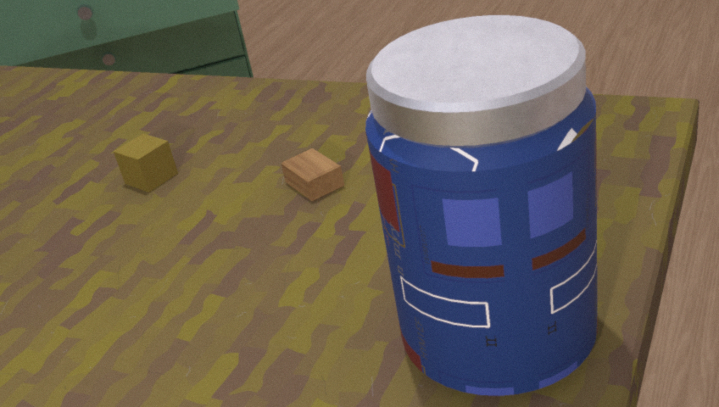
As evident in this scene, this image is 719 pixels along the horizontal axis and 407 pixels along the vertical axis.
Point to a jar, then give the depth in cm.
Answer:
[488, 199], 25.1 cm

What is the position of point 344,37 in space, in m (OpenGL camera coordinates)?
(-0.053, 0.587, -2.991)

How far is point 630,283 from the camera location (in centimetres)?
34.3

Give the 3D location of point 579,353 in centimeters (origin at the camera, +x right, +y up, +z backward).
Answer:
(7.8, -5.3, -29.8)

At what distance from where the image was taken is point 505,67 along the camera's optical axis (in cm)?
25.5

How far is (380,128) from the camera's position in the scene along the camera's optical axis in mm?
269

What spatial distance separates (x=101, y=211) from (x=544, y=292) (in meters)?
0.274

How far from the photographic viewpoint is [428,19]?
3014mm

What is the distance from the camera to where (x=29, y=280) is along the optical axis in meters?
0.414

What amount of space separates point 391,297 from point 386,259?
2.7 cm

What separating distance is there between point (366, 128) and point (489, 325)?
7.6 centimetres

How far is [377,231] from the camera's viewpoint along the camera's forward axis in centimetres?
40.2

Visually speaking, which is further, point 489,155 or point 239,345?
point 239,345

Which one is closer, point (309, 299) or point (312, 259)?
point (309, 299)

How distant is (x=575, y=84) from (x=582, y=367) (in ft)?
0.374

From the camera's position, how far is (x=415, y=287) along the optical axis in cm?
28.5

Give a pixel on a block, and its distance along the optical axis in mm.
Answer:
(313, 174), 429 mm

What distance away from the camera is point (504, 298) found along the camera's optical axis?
0.272m

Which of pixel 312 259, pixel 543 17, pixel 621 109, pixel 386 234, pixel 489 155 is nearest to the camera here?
pixel 489 155
